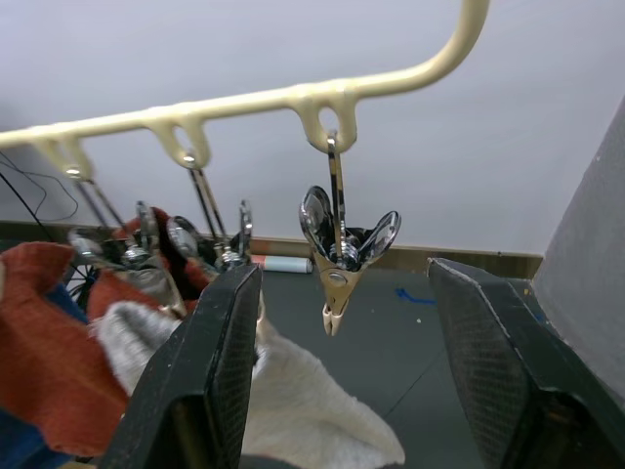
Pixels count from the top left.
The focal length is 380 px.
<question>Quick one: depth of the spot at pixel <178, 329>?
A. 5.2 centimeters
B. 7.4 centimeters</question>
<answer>B</answer>
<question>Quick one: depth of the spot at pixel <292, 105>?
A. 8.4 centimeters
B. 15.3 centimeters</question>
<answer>B</answer>
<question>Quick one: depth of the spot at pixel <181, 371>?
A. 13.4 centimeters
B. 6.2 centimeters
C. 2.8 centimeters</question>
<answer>B</answer>
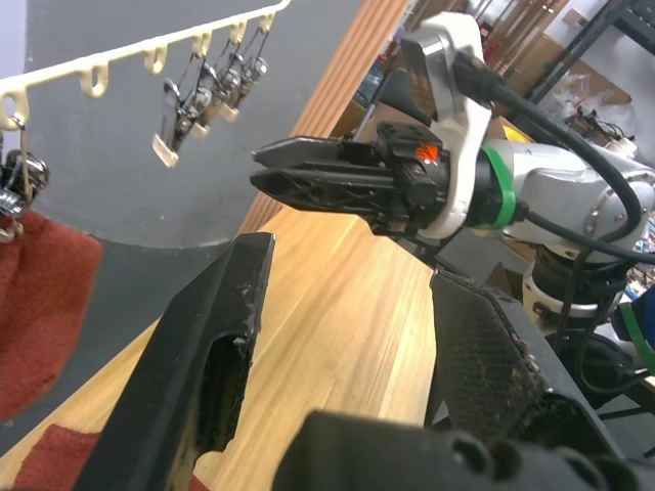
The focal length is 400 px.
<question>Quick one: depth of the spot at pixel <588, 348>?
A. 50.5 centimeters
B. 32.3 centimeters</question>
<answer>B</answer>
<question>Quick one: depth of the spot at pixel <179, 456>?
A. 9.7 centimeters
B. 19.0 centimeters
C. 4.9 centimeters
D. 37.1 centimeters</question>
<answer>C</answer>
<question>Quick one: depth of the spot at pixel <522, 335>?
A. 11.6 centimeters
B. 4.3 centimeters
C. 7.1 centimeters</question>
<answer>C</answer>
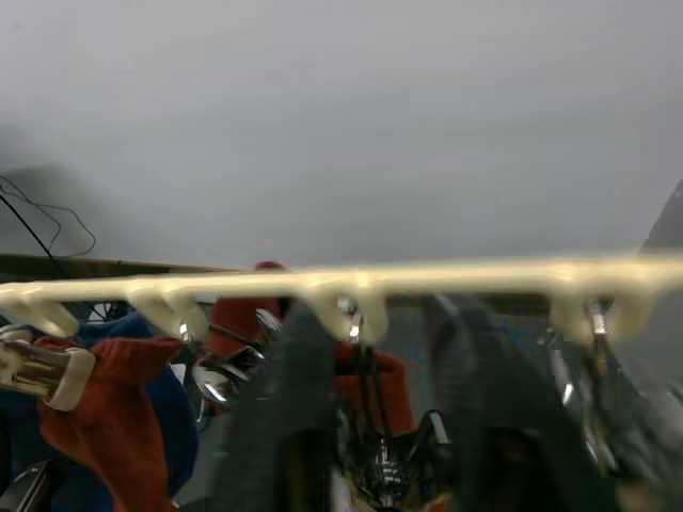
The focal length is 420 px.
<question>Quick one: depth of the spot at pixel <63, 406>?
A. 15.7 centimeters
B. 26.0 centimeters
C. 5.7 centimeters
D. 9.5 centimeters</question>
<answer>A</answer>
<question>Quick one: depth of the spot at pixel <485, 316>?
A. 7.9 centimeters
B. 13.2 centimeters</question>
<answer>A</answer>
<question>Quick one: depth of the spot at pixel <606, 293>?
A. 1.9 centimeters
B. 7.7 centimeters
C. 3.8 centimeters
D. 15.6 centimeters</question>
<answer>B</answer>
